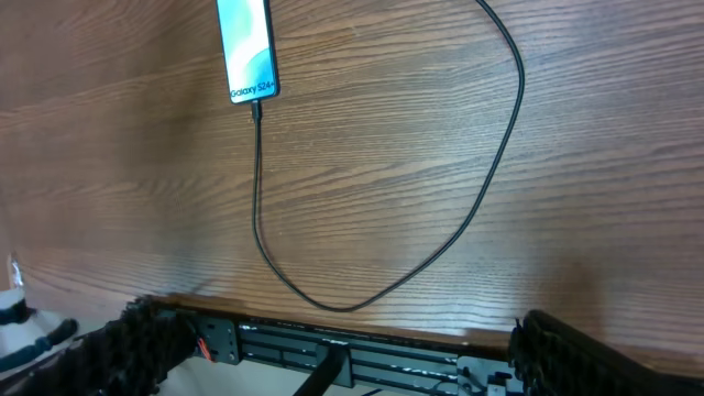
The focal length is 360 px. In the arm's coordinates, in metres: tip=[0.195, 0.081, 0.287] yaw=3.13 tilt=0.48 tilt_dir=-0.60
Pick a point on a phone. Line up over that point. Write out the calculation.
Phone: pixel (245, 33)
Spot straight below the gripper: (466, 186)
Gap right in the picture ≈ -0.272 m
Gap up in the picture ≈ 0.176 m
Picture right, in the arm's axes = (cos(yaw), sin(yaw)) = (cos(3.13), sin(3.13)) = (-1.000, 0.012)
Picture up, in the arm's axes = (-sin(yaw), cos(yaw)) = (-0.012, -1.000)
Move = gap right × picture right + gap up × picture up = -0.272 × (-1.000, 0.012) + 0.176 × (-0.012, -1.000) = (0.270, -0.179) m
New position = tip + move = (0.195, 0.081) + (0.270, -0.179) = (0.465, -0.098) m
Length of the move = √(0.270² + (-0.179)²) = 0.324 m
Lined up before the move (within 0.02 m)? 0.324 ≥ 0.02, so no
